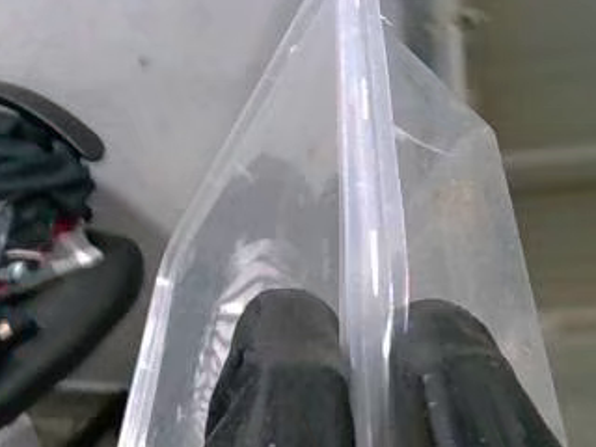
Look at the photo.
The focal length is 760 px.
- Point 97,28 is how far from the camera?
- Close to 100.9 centimeters.
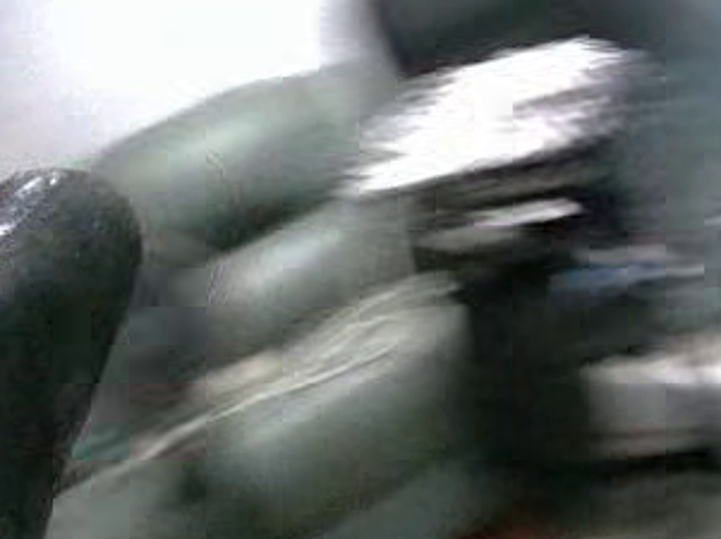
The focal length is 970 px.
- Point 73,180 is how far from the camera?
- Close to 9.7 centimeters.
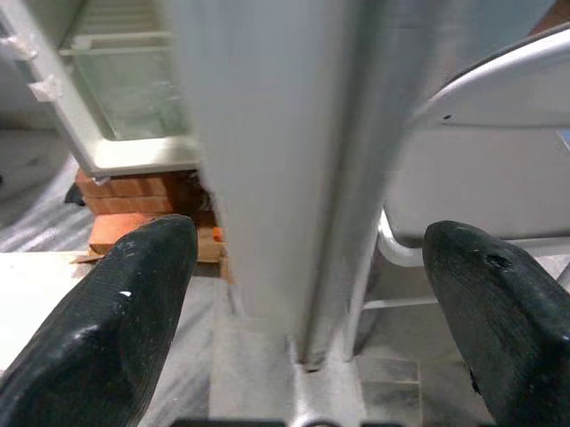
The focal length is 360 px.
- Point 154,242 is how far from the camera?
- Close to 7.6 centimeters.
